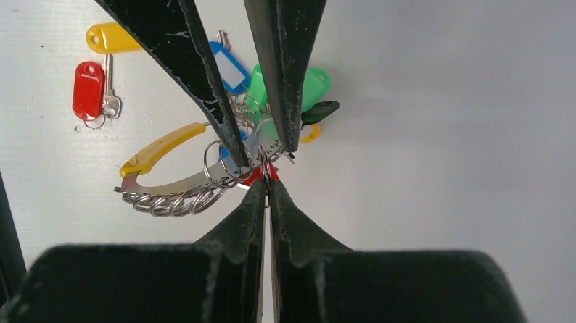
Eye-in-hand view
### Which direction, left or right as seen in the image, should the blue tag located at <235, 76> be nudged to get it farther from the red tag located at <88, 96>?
right

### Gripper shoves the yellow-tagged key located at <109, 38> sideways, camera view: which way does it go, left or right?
left

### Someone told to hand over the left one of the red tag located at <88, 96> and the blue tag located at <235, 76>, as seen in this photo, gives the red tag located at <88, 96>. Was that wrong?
no

